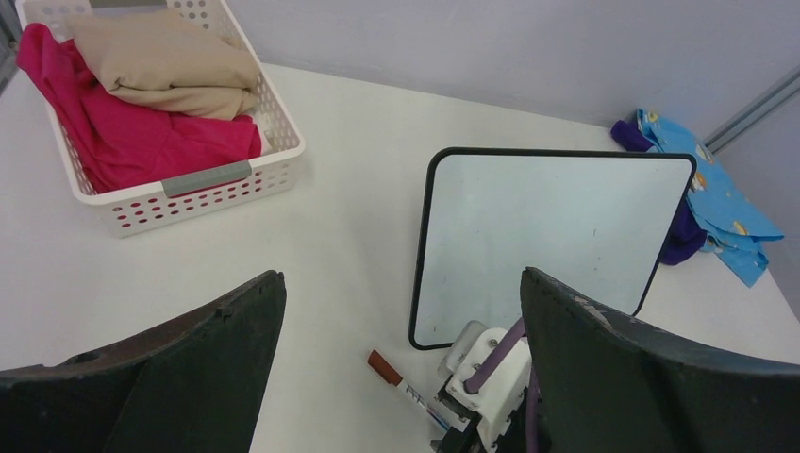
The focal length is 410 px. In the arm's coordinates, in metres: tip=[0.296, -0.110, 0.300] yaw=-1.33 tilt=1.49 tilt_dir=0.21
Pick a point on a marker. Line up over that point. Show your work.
Marker: at (375, 360)
Spot straight below the gripper: (321, 416)
Offset right in the image ≈ 0.048 m
Offset up in the image ≈ 0.051 m
Image right, in the arm's axes = (cos(yaw), sin(yaw)) = (cos(-1.33), sin(-1.33)) = (0.238, -0.971)
Image up, in the arm's axes = (-sin(yaw), cos(yaw)) = (0.971, 0.238)
Move = offset right × image right + offset up × image up = 0.048 × (0.238, -0.971) + 0.051 × (0.971, 0.238) = (0.061, -0.034) m
Target = tip + move = (0.296, -0.110) + (0.061, -0.034) = (0.357, -0.144) m
Length of the move = √(0.061² + (-0.034)²) = 0.070 m
Lined up before moving (within 0.02 m)? 0.070 ≥ 0.02, so no
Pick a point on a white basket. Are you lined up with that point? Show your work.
White basket: at (140, 208)
Spot straight below the gripper: (321, 416)
Offset right in the image ≈ -0.193 m
Offset up in the image ≈ 0.165 m
Image right, in the arm's axes = (cos(yaw), sin(yaw)) = (cos(-1.33), sin(-1.33)) = (0.238, -0.971)
Image up, in the arm's axes = (-sin(yaw), cos(yaw)) = (0.971, 0.238)
Move = offset right × image right + offset up × image up = -0.193 × (0.238, -0.971) + 0.165 × (0.971, 0.238) = (0.114, 0.227) m
Target = tip + move = (0.296, -0.110) + (0.114, 0.227) = (0.410, 0.117) m
Length of the move = √(0.114² + 0.227²) = 0.254 m
Lined up (within 0.02 m)? 0.254 ≥ 0.02, so no
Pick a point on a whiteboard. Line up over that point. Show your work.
Whiteboard: at (565, 212)
Spot straight below the gripper: (321, 416)
Offset right in the image ≈ 0.202 m
Offset up in the image ≈ 0.164 m
Image right, in the arm's axes = (cos(yaw), sin(yaw)) = (cos(-1.33), sin(-1.33)) = (0.238, -0.971)
Image up, in the arm's axes = (-sin(yaw), cos(yaw)) = (0.971, 0.238)
Move = offset right × image right + offset up × image up = 0.202 × (0.238, -0.971) + 0.164 × (0.971, 0.238) = (0.207, -0.157) m
Target = tip + move = (0.296, -0.110) + (0.207, -0.157) = (0.503, -0.267) m
Length of the move = √(0.207² + (-0.157)²) = 0.260 m
Lined up before moving (within 0.02 m)? 0.260 ≥ 0.02, so no
